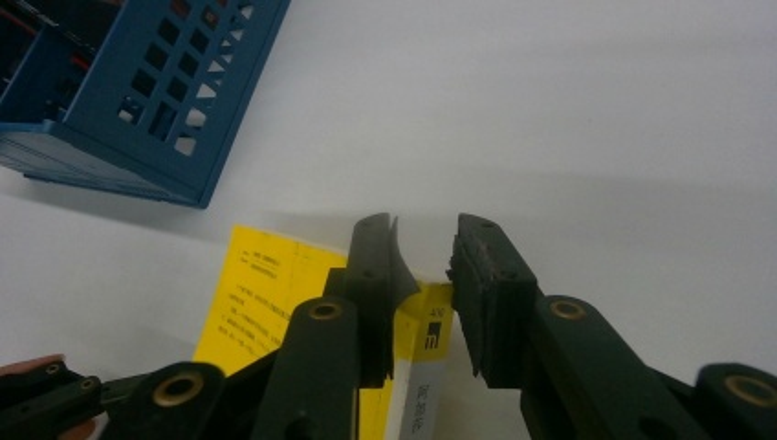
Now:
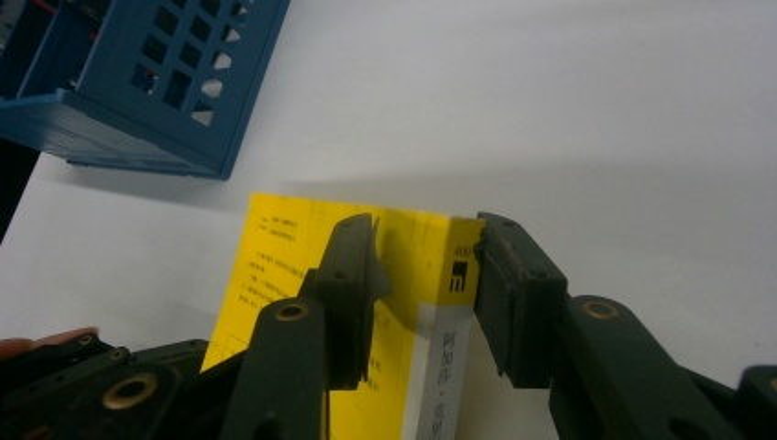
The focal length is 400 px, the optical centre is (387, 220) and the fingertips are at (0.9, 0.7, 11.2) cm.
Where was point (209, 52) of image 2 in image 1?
[195, 85]
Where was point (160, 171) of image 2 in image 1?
[132, 194]
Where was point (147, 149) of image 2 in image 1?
[126, 176]
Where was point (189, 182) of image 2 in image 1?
[164, 207]
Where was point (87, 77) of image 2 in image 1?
[75, 109]
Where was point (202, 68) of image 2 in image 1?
[187, 101]
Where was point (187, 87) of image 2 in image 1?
[173, 119]
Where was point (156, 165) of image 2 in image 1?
[130, 190]
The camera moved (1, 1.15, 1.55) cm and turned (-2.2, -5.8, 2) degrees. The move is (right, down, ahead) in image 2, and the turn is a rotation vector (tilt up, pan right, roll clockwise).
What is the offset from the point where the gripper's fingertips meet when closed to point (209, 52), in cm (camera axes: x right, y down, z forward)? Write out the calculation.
Same point in image 1: (195, 85)
Lens distortion: small
Corrected for the turn = (195, 85) rotated by (2.2, 5.8, -2) degrees = (236, 80)
Disparity in y = 80 - 52 = 28 px
Pixels from centre = 80 - 220 = -140 px
Depth = (focal length * move down - pixels from centre * move ahead) / disparity = (400 * 1.15 - (-140) * 1.55) / 28 = (460 - (-217)) / 28 = 677 / 28 = 24.2 cm
Right of the camera: about -10.9 cm
Down from the camera: about -10.3 cm
From the fingertips = (right, down, depth) - fingertips = (-10.9, -10.3, 24.2) - (0.9, 0.7, 11.2) = (-11.8, -11.0, 13.0) cm
Is that point where the fingertips would close? no
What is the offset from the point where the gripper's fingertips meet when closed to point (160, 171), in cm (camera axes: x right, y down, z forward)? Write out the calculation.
Same point in image 1: (132, 194)
Lens distortion: small
Corrected for the turn = (132, 194) rotated by (2.2, 5.8, -2) degrees = (184, 188)
Disparity in x = 184 - 160 = 24 px
Pixels from centre = 184 - 387 = -203 px
Depth = (focal length * move right - pixels from centre * move ahead) / disparity = (400 * 1 - (-203) * 1.55) / 24 = (400 - (-314.65)) / 24 = 714.65 / 24 = 29.8 cm
Right of the camera: about -17.1 cm
Down from the camera: about -3.7 cm
From the fingertips = (right, down, depth) - fingertips = (-17.1, -3.7, 29.8) - (0.9, 0.7, 11.2) = (-18.0, -4.4, 18.6) cm
Is that point where the fingertips would close? no
